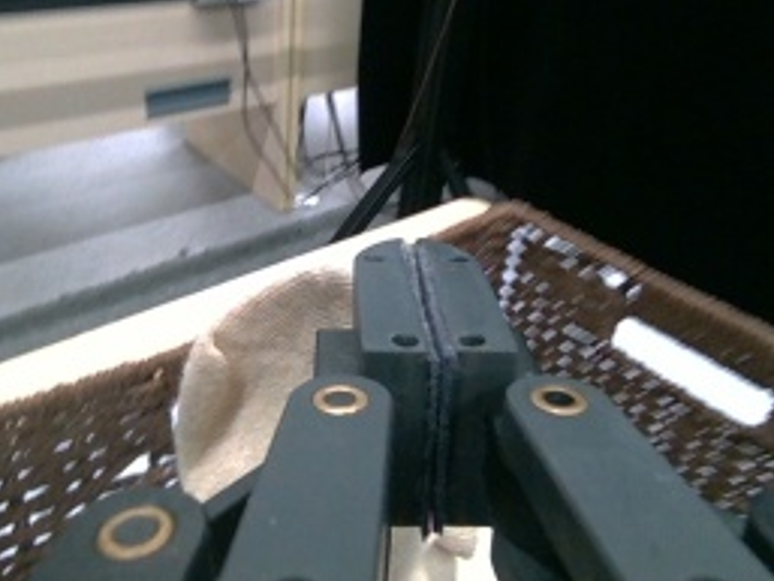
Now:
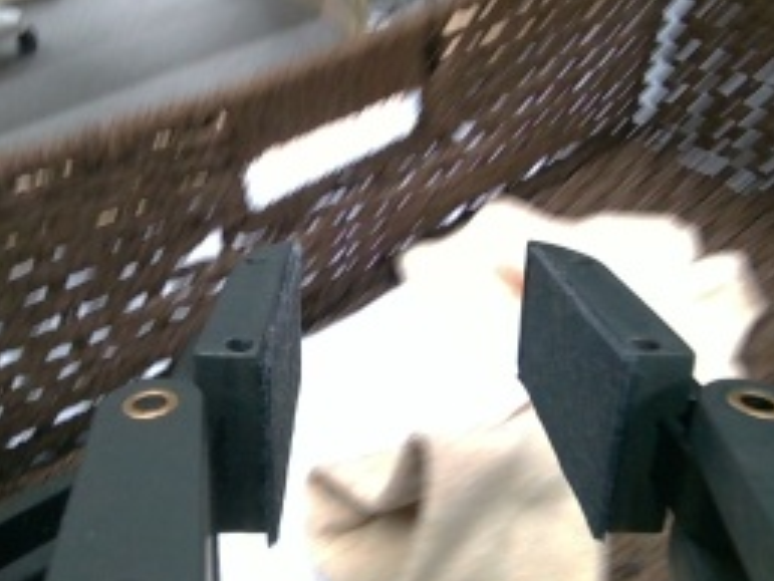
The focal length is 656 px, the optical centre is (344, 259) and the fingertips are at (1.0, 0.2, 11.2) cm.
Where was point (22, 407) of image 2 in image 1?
out of view
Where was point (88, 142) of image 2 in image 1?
[60, 395]
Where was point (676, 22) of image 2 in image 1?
[508, 285]
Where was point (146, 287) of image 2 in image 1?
[85, 498]
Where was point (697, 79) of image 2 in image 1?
[526, 327]
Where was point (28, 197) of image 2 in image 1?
[9, 435]
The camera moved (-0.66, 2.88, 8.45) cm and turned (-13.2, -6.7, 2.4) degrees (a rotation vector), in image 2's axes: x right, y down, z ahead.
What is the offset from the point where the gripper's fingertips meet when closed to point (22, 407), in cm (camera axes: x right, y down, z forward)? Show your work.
Match in image 1: out of view, so can't triangulate
Estimated depth ≈ 21.7 cm
Right of the camera = (x - centre x) · depth / focal length = (22 - 344) · 21.7 / 656 = -10.7 cm
Down from the camera = (y - centre y) · depth / focal length = (407 - 259) · 21.7 / 656 = 4.9 cm
Offset = (right, down, depth) - fingertips = (-10.7, 4.9, 21.7) - (1.0, 0.2, 11.2) = (-11.7, 4.7, 10.5) cm
Between the fingers? no
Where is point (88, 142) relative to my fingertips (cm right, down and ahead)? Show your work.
Match in image 1: (60, 395)
Lens distortion: small
Corrected for the turn = (60, 395) rotated by (13.2, 6.7, -2.4) degrees = (155, 249)
Disparity in y = 249 - 142 = 107 px
Pixels from centre = 249 - 259 = -10 px
Depth = (focal length · move down - pixels from centre · move ahead) / disparity = (656 · 2.88 - (-10) · 8.45) / 107 = (1889.28 - (-84.5)) / 107 = 1973.78 / 107 = 18.4 cm
Right of the camera = (x - centre x) · depth / focal length = (88 - 344) · 18.4 / 656 = -7.2 cm
Down from the camera = (y - centre y) · depth / focal length = (142 - 259) · 18.4 / 656 = -3.3 cm
Offset = (right, down, depth) - fingertips = (-7.2, -3.3, 18.4) - (1.0, 0.2, 11.2) = (-8.2, -3.5, 7.2) cm
Between the fingers? no
